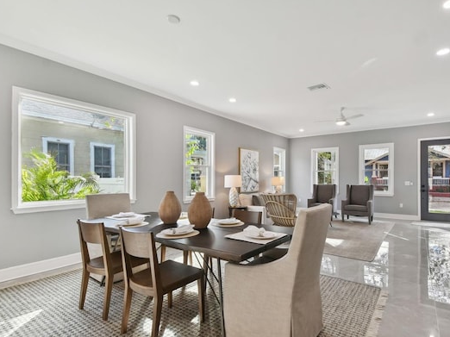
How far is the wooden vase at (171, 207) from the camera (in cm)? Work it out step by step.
Edges: (169, 190), (169, 224)
Physical size: about 32.6 cm
Size in the image = 224 - 190 = 34 px
Focal length: about 250 px
Distance = focal length * physical size / size in the image = 250 * 32.6 / 34 = 239.7 cm
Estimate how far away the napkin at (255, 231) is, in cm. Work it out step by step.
Edges: (243, 229), (264, 232)
Physical size: about 16.5 cm
Size in the image = sqrt((264 - 243)^2 + (232 - 229)^2) = 21 px
Distance = focal length * physical size / size in the image = 250 * 16.5 / 21 = 196.4 cm
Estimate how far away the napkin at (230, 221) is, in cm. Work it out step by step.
Edges: (217, 222), (240, 220)
Physical size: about 21.4 cm
Size in the image = sqrt((240 - 217)^2 + (222 - 220)^2) = 23 px
Distance = focal length * physical size / size in the image = 250 * 21.4 / 23 = 232.6 cm
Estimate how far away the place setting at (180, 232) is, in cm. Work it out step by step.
Edges: (156, 237), (196, 230)
Physical size: about 32.2 cm
Size in the image = sqrt((196 - 156)^2 + (237 - 230)^2) = 41 px
Distance = focal length * physical size / size in the image = 250 * 32.2 / 41 = 196.3 cm
